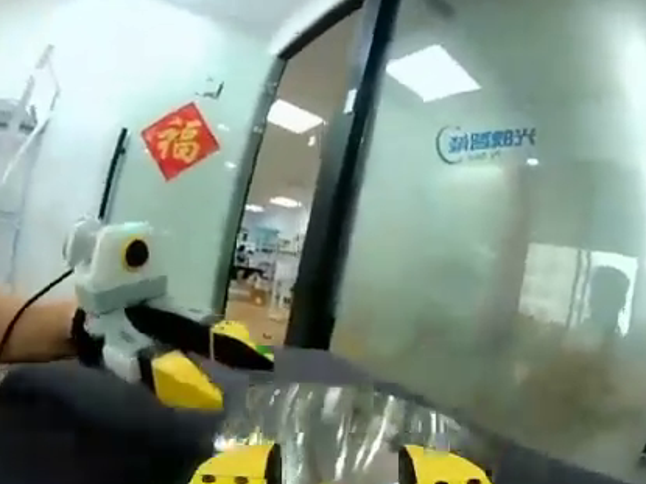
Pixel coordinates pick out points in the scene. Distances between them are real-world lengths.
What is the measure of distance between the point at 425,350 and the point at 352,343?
9.23 inches

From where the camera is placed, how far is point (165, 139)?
160.5 centimetres

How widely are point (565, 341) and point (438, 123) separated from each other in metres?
0.544

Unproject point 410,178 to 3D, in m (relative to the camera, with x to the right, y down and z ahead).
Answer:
(0.204, -0.156, 0.757)

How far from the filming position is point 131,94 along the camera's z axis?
59.17 inches

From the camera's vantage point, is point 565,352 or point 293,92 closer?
point 565,352

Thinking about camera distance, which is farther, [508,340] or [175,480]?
[508,340]

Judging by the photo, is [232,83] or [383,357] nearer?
[383,357]

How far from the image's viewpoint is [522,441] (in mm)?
405

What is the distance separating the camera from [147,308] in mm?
237

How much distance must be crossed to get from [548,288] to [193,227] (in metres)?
1.634

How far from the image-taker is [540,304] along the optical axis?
453 millimetres

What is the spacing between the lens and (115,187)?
1499mm

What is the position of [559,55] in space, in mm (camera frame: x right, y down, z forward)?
(464, -408, 461)

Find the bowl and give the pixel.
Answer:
[332,424]

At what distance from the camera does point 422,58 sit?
2.610ft

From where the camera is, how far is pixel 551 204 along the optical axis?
18.27 inches

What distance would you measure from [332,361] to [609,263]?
0.630m
